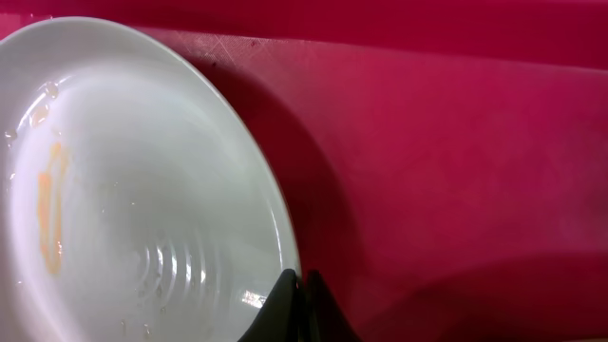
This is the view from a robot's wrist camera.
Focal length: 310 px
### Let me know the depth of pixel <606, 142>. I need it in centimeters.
8.2 centimeters

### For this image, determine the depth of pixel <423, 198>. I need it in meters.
0.098 meters

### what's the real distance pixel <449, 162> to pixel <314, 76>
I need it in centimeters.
5.2 centimeters

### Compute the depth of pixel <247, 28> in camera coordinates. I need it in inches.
4.3 inches

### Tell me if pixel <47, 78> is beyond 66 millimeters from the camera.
Yes

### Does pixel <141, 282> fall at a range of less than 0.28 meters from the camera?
Yes

